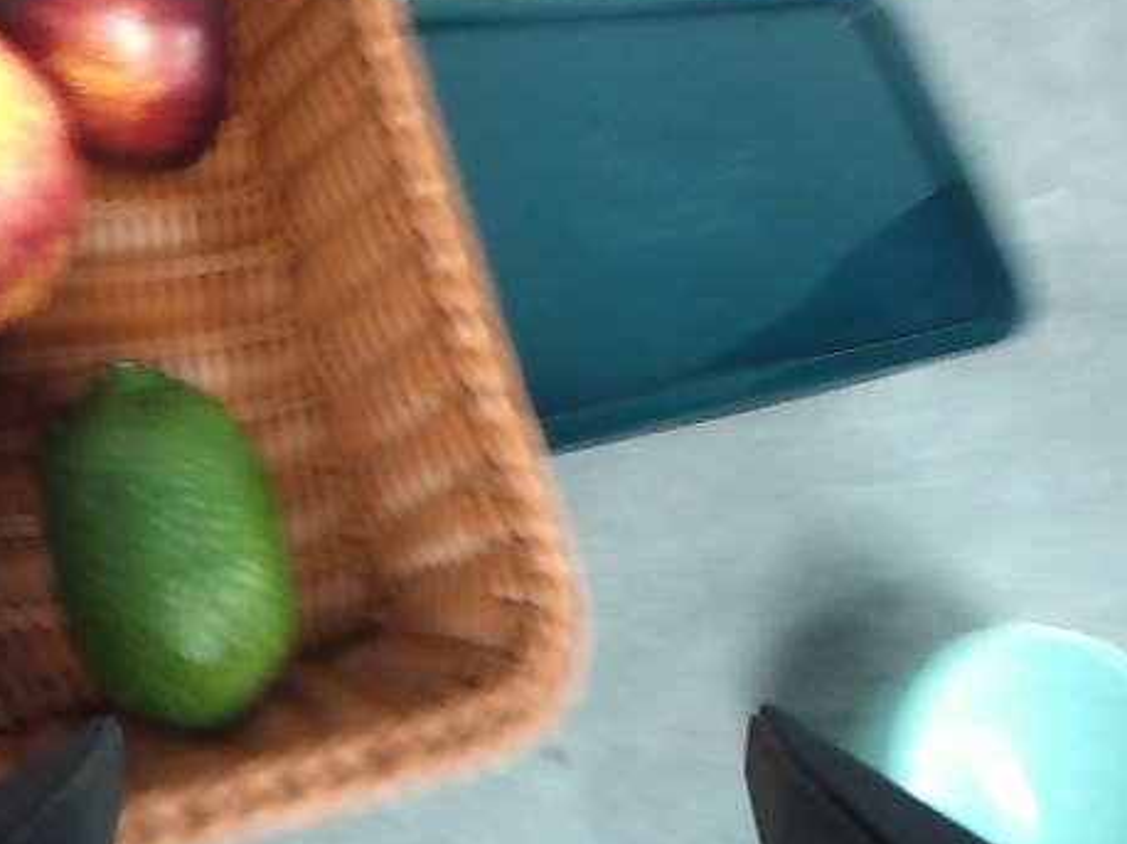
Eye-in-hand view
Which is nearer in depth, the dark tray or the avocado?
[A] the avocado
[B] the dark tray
[A]
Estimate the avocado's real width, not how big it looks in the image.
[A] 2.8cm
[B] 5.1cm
[B]
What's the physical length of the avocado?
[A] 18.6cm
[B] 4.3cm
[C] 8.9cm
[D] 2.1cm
[C]
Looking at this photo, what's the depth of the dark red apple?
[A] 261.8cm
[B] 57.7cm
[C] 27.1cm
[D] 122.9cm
[C]
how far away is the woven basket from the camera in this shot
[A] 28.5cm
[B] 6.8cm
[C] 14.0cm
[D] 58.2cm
[A]
